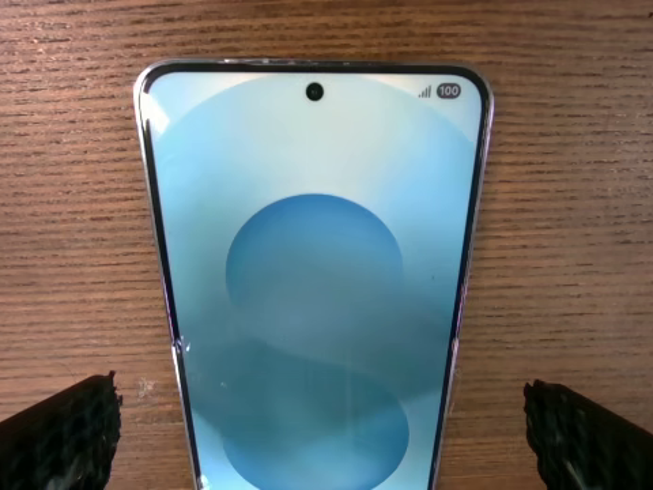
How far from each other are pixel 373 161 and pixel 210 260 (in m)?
0.04

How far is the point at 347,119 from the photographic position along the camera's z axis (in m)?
0.09

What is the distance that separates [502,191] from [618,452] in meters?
0.06

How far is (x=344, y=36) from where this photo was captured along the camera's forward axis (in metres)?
0.10

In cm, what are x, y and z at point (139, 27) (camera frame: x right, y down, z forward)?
(-4.0, -4.6, 9.4)

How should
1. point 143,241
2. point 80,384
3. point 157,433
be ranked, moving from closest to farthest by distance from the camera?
point 80,384 → point 143,241 → point 157,433

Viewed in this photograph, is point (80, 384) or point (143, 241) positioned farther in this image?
point (143, 241)

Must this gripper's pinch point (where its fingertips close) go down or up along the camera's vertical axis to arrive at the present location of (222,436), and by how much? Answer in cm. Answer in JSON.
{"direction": "down", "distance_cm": 2.1}

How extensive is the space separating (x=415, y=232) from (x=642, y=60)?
65 mm

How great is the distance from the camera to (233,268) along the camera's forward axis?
0.11 metres

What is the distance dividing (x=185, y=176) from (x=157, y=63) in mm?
25

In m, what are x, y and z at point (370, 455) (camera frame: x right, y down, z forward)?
(0.013, 0.062, 0.129)

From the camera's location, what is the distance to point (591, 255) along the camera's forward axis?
0.12m

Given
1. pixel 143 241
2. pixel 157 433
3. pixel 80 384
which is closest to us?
pixel 80 384

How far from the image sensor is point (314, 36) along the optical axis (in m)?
0.10

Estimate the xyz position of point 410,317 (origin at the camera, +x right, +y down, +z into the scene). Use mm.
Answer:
(21, 19, 113)

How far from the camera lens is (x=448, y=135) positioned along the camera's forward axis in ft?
0.32

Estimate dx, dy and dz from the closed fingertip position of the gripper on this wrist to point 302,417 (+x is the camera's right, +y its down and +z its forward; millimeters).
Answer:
(-7, 14, 28)

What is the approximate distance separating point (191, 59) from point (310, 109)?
0.03 m

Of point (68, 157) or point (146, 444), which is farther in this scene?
point (146, 444)

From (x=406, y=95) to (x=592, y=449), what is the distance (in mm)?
76

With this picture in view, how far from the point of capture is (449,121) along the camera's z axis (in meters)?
0.10

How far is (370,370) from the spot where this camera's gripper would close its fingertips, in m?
0.03

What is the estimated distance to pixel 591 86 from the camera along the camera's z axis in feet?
0.33

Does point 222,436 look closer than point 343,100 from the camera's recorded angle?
No

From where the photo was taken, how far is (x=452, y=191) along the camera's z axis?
10.1 centimetres

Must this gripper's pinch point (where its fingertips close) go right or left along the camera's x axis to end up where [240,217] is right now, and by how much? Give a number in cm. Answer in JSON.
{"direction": "left", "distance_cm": 2.0}
